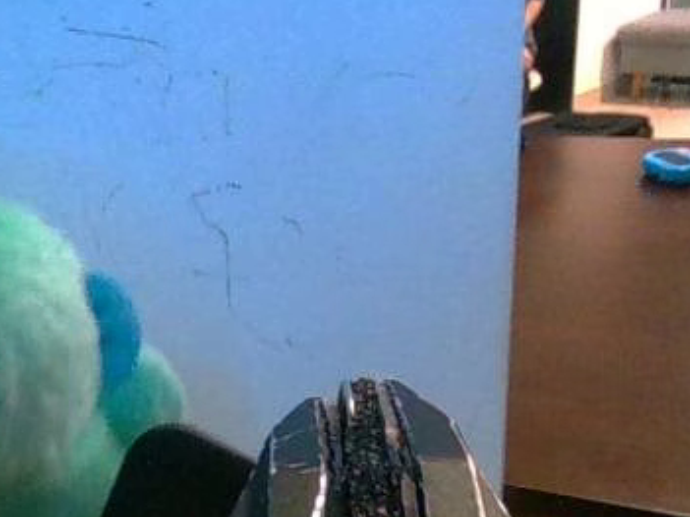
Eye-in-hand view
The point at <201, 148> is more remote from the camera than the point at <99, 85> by 3cm.
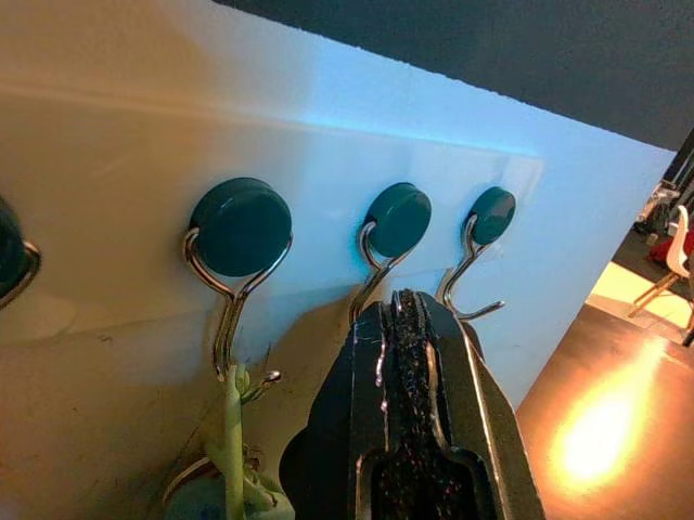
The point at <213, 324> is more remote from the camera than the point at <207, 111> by 2cm.
